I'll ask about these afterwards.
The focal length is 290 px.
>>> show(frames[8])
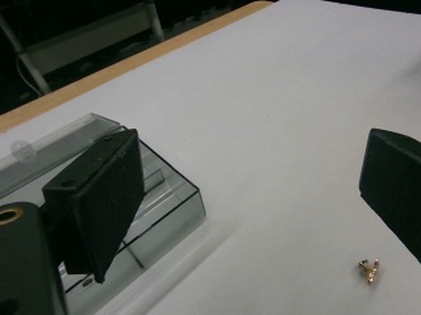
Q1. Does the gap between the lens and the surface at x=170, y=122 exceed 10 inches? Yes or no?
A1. yes

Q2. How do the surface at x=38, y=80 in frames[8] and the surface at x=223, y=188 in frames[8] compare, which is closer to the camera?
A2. surface at x=223, y=188 in frames[8]

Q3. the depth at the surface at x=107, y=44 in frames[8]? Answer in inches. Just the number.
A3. 72.3

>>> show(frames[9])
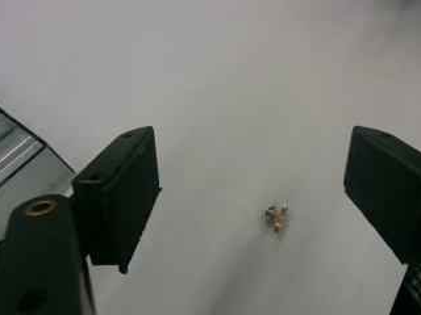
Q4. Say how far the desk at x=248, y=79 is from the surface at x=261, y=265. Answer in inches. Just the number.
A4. 5.6

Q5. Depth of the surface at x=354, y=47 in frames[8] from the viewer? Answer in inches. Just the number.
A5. 16.5

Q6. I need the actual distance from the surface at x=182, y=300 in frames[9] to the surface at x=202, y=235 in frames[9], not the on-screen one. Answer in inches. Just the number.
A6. 1.4

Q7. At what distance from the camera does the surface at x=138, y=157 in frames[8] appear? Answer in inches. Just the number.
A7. 4.0

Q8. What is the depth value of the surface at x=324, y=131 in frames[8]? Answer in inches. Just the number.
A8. 11.7

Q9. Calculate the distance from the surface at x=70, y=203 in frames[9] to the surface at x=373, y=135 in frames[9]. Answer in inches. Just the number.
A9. 3.7

